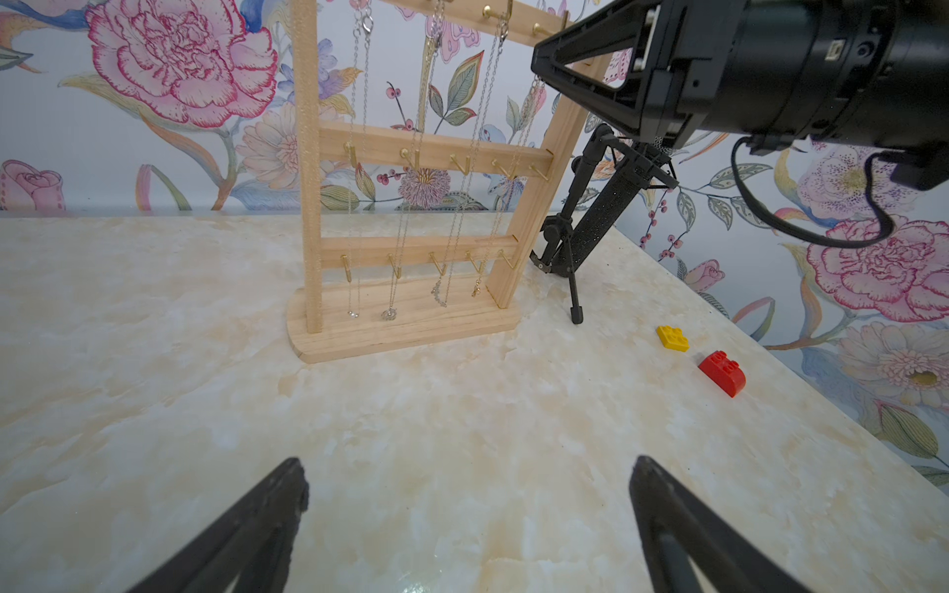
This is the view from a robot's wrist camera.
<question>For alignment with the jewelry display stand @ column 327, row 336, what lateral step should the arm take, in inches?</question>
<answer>5.2 inches left</answer>
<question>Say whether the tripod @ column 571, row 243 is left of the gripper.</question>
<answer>no</answer>
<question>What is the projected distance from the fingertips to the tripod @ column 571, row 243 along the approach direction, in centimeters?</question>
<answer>39.6 centimeters</answer>
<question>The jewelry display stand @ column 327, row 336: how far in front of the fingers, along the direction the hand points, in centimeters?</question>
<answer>19.4 centimeters</answer>
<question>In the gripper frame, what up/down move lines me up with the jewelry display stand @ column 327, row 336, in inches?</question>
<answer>3.5 inches down</answer>
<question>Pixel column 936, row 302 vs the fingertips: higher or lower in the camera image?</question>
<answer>higher</answer>
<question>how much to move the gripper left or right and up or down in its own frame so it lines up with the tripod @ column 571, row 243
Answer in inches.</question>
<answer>5.8 inches right, 3.0 inches down</answer>
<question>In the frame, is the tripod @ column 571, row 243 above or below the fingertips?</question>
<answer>above</answer>
